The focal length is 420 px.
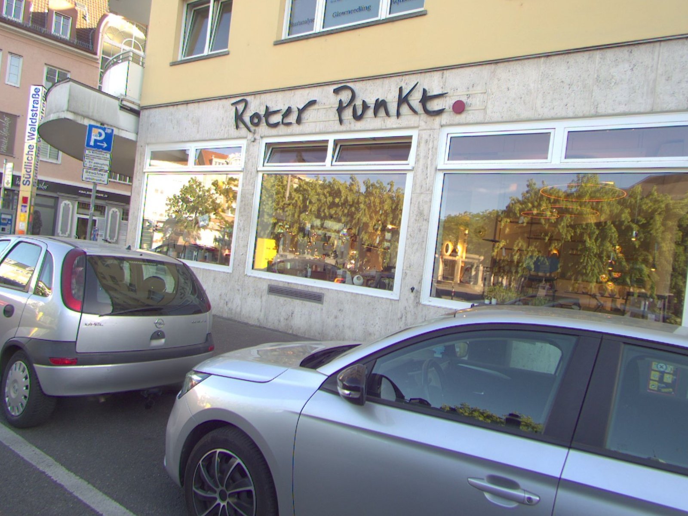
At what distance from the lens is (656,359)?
5.13ft

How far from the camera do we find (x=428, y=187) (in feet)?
21.2

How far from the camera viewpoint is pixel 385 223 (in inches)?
516

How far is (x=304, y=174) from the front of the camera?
7.70 meters

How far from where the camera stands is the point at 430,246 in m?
6.44

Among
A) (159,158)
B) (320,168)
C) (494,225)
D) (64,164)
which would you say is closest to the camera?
(320,168)

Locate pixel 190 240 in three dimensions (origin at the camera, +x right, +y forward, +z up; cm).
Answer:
(-336, 930, 37)

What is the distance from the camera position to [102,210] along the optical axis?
25.7m

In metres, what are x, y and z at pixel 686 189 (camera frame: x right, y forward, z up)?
(5.68, 7.05, 1.09)

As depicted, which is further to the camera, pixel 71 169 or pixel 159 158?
pixel 71 169

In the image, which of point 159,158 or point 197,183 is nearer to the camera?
point 159,158

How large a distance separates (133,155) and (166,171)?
3.02 meters

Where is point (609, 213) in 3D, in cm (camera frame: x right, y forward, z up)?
(781, 1248, 126)

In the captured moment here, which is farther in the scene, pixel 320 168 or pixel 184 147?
pixel 184 147

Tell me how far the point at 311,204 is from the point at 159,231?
35.9ft

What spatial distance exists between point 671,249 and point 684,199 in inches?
42.0

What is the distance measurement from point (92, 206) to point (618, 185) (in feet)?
87.7

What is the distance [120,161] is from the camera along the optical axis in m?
13.3

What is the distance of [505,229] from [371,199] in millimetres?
9398

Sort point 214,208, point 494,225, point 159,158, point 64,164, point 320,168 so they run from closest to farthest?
point 320,168
point 159,158
point 494,225
point 214,208
point 64,164

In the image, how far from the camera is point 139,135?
10260 millimetres

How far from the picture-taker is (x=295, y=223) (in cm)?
2004

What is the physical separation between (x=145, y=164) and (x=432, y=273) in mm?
7496
